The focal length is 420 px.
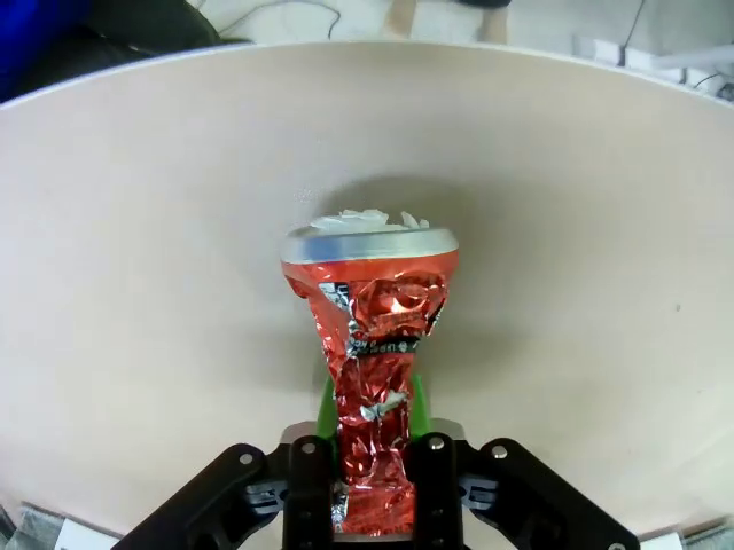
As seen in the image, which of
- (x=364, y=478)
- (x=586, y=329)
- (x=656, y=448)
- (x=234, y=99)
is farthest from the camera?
(x=656, y=448)

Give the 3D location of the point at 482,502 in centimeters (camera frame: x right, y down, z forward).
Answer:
(3.1, 5.9, 9.8)

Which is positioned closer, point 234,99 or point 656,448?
point 234,99

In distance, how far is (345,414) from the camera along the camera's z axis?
0.116 m

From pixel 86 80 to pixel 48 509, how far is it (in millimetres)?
348

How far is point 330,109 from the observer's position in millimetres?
139

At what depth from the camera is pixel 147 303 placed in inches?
6.66

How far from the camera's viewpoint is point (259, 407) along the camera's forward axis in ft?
0.601

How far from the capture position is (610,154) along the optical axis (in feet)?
0.447

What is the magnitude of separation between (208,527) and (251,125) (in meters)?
0.131

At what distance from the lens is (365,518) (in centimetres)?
12.0

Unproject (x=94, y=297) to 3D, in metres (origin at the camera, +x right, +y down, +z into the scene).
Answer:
(-0.133, 0.007, 0.170)

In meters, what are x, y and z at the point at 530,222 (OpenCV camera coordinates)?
(0.062, -0.023, 0.148)

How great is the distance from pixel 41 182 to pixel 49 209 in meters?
0.014

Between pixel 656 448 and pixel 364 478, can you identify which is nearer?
pixel 364 478

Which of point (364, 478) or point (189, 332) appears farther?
point (189, 332)

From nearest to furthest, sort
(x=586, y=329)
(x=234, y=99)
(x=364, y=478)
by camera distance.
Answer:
(x=364, y=478) → (x=234, y=99) → (x=586, y=329)

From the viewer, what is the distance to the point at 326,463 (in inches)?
3.83

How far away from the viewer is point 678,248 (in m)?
0.146

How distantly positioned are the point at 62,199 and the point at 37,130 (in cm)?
4.0

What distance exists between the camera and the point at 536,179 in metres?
0.142

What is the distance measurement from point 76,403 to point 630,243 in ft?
0.983

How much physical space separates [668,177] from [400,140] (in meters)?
0.114
